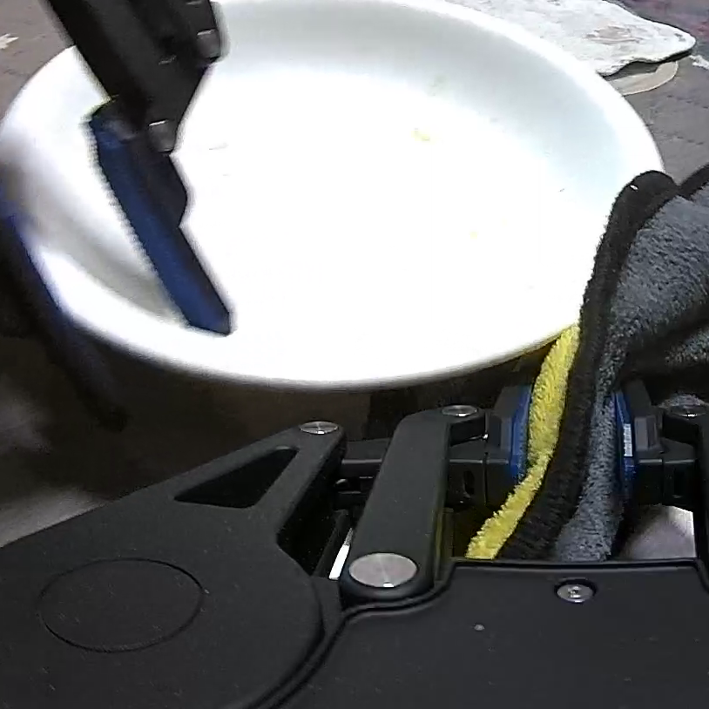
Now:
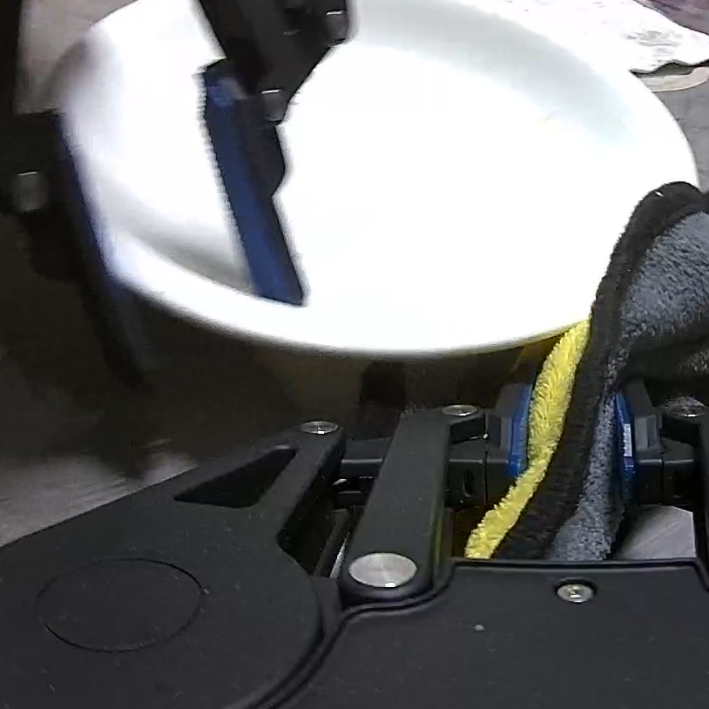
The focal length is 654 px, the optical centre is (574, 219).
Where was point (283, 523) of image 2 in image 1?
on the gripper
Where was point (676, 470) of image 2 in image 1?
on the gripper
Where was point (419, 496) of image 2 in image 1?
on the gripper
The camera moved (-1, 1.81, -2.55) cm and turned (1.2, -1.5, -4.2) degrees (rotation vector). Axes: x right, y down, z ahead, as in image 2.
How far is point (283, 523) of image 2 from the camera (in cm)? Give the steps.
In image 1: it moves with the camera, so can't triangulate
Estimated depth: about 6.0 cm
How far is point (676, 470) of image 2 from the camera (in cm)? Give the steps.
In image 1: it moves with the camera, so can't triangulate
Estimated depth: about 9.0 cm
